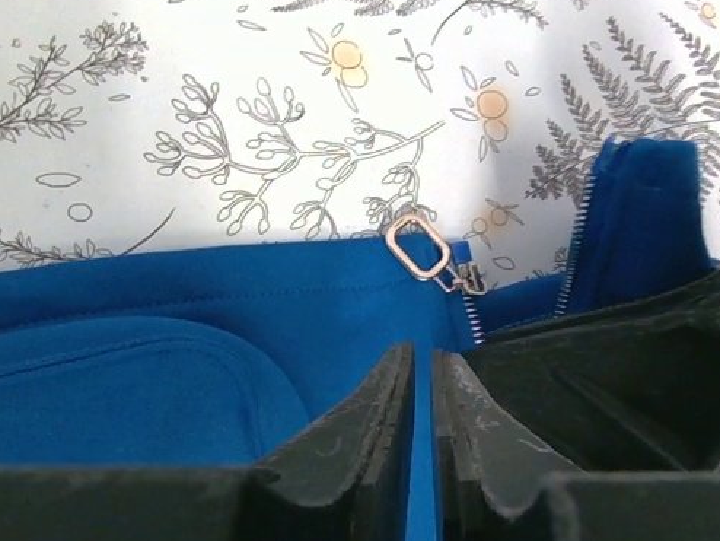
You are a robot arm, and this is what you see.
Measured from the fingertips, the fine-toothed silvery zipper near column 459, row 277 is 81 mm away.
